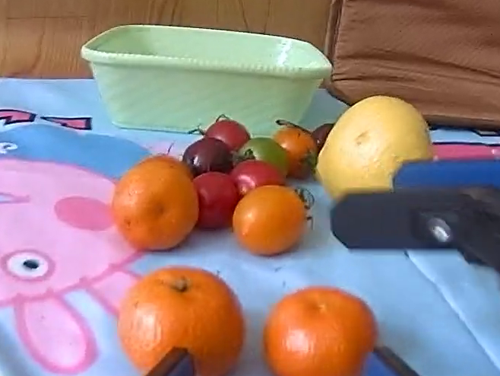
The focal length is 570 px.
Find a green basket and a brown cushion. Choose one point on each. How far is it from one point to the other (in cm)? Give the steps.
Green basket: at (167, 78), depth: about 34.6 cm
Brown cushion: at (458, 13), depth: about 59.4 cm
Gap across the image: about 30.8 cm
Depth gap = 59.4 - 34.6 = 24.8 cm
Straight-line distance = sqrt(gap across the image^2 + depth gap^2) = sqrt(30.8^2 + 24.8^2) = 39.5 cm
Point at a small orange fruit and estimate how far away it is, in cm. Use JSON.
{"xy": [319, 336], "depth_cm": 17.7}
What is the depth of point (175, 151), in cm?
34.4
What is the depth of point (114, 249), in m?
0.241
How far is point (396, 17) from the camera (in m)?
0.580
